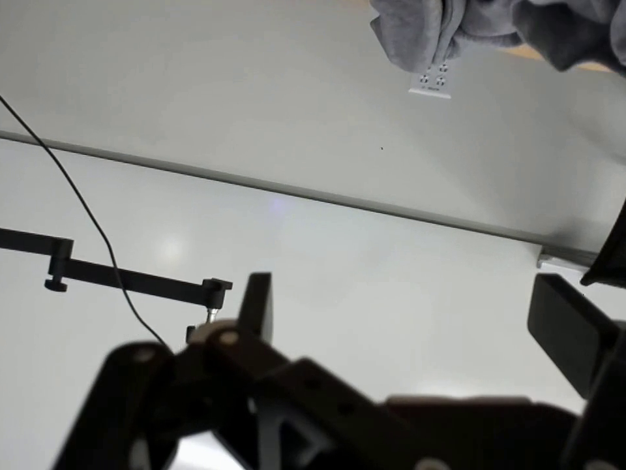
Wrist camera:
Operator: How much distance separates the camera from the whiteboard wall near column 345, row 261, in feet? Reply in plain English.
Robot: The whiteboard wall near column 345, row 261 lies at roughly 4.6 ft from the camera.
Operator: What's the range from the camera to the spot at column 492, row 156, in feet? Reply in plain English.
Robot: Measured from the camera, the spot at column 492, row 156 is 4.4 ft away.
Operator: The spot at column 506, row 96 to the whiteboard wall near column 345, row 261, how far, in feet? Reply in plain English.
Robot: A straight line from the spot at column 506, row 96 to the whiteboard wall near column 345, row 261 would be 2.1 ft long.
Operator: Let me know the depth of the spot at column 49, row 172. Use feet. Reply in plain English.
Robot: The spot at column 49, row 172 sits 4.9 ft from the camera.
